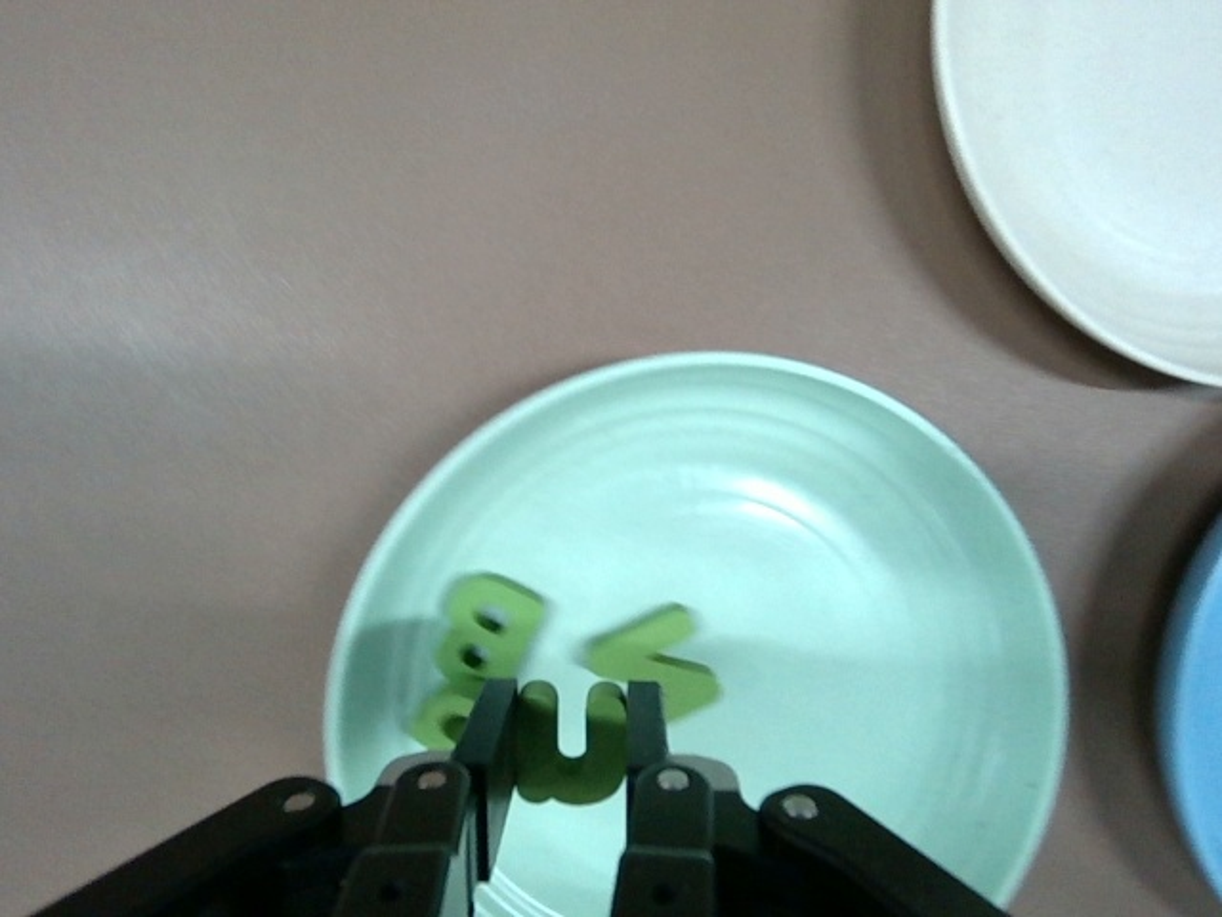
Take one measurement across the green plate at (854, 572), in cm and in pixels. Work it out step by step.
Physical size: about 18.9 cm
Edges: (375, 548), (1065, 659)
Apparent size = sqrt((1065 - 375)^2 + (659 - 548)^2) = 699 px
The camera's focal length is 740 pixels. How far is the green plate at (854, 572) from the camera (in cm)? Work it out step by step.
Depth = focal length * physical size / apparent size = 740 * 18.9 / 699 = 20.0 cm
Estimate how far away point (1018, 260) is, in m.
0.201
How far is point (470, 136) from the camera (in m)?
0.205
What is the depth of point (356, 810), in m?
0.117
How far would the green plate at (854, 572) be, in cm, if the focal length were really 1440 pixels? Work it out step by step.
Depth = focal length * physical size / apparent size = 1440 * 18.9 / 699 = 38.9 cm
